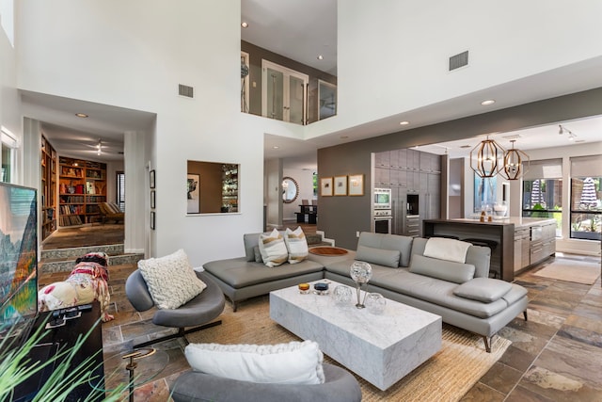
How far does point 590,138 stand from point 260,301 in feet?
26.7

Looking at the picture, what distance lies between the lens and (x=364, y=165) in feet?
21.8

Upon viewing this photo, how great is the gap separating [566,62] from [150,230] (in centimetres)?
654

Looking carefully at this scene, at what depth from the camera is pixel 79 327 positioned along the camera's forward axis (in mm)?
1752

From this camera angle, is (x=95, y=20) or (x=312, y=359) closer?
(x=312, y=359)

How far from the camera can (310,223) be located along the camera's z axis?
1159cm

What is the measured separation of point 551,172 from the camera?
746 cm

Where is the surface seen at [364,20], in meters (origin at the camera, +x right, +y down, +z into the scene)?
(1.14, -3.24, 4.97)

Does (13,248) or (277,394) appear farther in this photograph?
(13,248)

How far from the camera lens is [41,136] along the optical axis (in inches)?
237

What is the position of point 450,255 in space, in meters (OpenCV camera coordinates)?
(1.82, 0.66, 3.38)

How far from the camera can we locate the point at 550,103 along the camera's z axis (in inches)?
151

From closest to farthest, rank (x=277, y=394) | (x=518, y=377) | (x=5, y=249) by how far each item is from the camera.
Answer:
(x=277, y=394) < (x=5, y=249) < (x=518, y=377)

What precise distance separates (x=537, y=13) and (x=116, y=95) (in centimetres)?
561

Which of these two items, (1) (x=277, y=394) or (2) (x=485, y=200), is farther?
(2) (x=485, y=200)

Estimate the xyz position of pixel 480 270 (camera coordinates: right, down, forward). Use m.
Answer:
(2.05, 0.80, 3.18)

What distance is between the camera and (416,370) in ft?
7.47

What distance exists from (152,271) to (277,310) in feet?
4.19

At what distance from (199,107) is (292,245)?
309 centimetres

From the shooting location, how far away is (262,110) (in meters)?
6.24

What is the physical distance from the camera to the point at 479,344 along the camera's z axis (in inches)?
105

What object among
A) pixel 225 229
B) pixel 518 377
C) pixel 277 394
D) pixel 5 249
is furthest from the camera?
pixel 225 229

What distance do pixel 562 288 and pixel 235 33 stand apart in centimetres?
727
